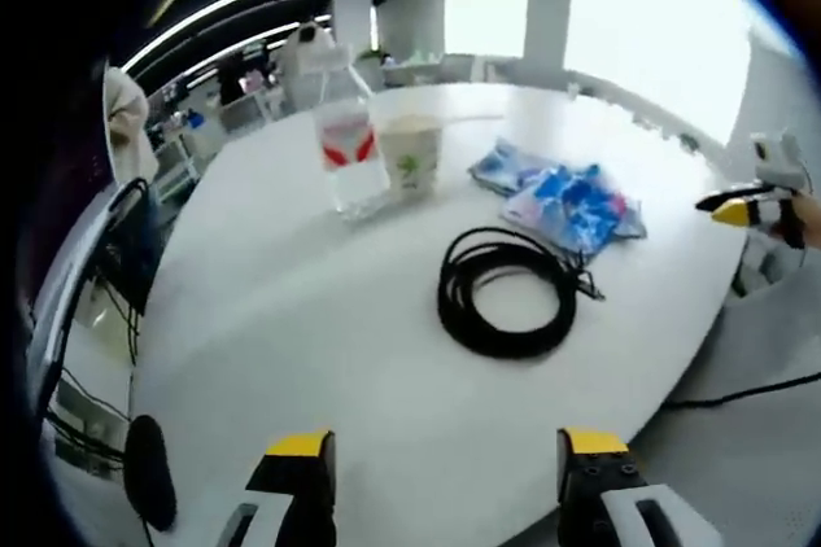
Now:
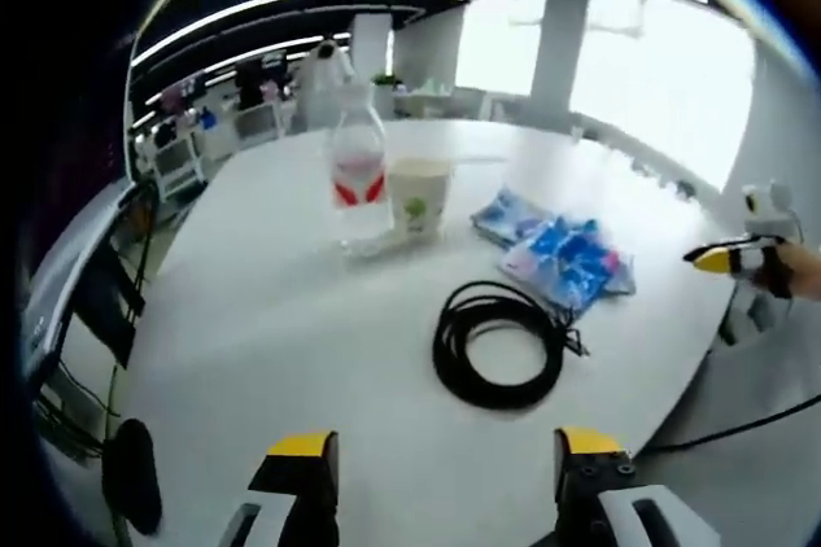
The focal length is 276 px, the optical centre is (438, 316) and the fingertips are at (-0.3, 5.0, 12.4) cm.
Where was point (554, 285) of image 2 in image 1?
[561, 230]
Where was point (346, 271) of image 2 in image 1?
[344, 234]
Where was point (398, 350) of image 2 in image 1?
[401, 306]
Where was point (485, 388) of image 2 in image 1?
[496, 336]
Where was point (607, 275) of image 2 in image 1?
[616, 220]
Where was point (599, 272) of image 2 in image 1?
[607, 217]
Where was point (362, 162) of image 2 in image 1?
[349, 124]
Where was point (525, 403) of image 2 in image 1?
[540, 351]
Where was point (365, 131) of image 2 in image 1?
[348, 92]
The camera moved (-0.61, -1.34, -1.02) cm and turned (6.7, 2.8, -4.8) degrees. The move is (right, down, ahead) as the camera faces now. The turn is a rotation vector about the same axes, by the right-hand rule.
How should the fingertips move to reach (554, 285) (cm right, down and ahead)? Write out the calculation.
In image 1: (561, 230)
Lens distortion: too large to triangulate
Depth ≈ 24.1 cm
Right of the camera ≈ 10.9 cm
Down from the camera ≈ -2.9 cm
Offset = (right, down, depth) − fingertips = (10.9, -2.9, 24.1) − (-0.3, 5.0, 12.4) = (11.2, -7.9, 11.7) cm
Between the fingers? no
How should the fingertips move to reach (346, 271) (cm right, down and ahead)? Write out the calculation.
In image 1: (344, 234)
Lens distortion: too large to triangulate
Depth ≈ 26.4 cm
Right of the camera ≈ -9.2 cm
Down from the camera ≈ -4.5 cm
Offset = (right, down, depth) − fingertips = (-9.2, -4.5, 26.4) − (-0.3, 5.0, 12.4) = (-8.9, -9.5, 14.0) cm
Between the fingers? no
